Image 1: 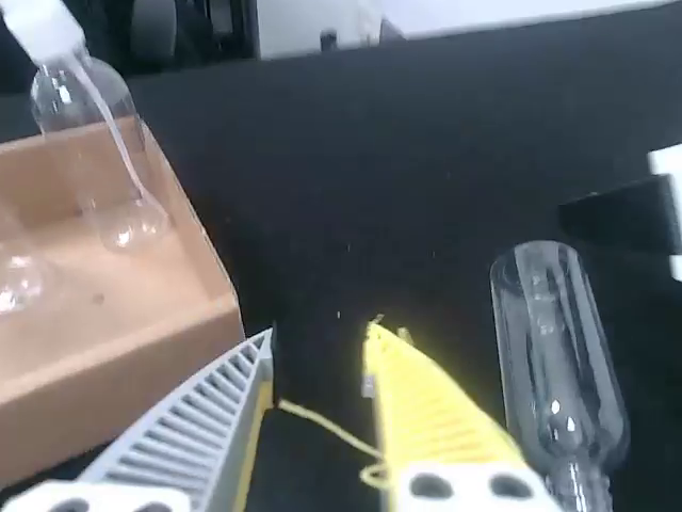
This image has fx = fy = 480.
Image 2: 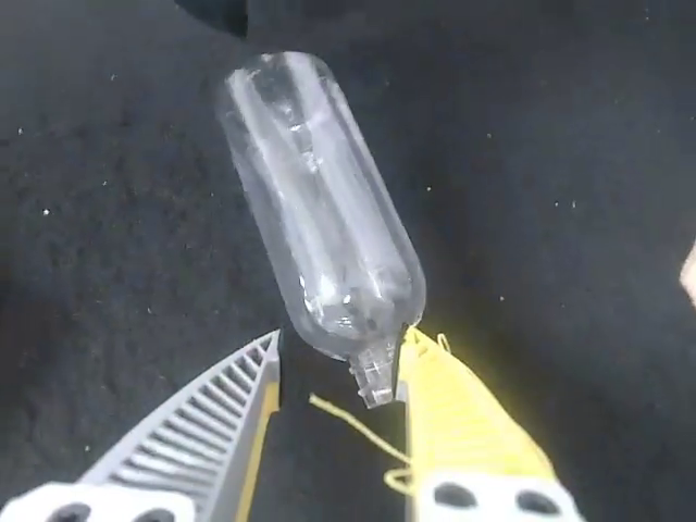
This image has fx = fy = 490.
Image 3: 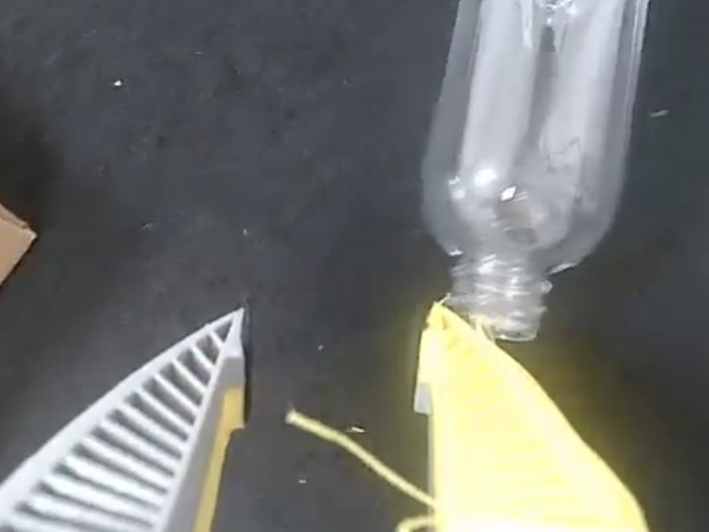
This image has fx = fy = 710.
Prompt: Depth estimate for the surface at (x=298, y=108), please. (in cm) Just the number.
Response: 25.3

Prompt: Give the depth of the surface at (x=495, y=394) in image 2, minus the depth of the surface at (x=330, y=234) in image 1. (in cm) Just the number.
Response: -17.4

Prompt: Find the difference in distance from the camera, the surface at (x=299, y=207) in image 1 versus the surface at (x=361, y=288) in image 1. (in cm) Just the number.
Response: 7.3

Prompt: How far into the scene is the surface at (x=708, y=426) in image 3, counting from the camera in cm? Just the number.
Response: 17.2

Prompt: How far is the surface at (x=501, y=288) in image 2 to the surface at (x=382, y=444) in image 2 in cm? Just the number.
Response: 7.1

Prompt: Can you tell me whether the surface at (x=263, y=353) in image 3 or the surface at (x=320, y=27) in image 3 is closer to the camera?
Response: surface at (x=263, y=353) in image 3

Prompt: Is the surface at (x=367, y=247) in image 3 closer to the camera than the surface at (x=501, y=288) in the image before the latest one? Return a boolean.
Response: False

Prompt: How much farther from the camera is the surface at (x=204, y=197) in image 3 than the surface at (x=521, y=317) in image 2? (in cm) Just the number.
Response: 7.8

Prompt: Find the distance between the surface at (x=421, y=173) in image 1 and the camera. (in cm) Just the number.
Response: 39.2

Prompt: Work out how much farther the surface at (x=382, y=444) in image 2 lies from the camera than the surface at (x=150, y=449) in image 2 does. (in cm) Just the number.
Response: 8.5

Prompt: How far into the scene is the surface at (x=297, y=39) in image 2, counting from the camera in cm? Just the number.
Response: 28.2

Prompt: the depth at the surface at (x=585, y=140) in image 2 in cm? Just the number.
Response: 19.6

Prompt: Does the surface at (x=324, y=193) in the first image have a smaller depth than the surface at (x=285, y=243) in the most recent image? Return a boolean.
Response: False

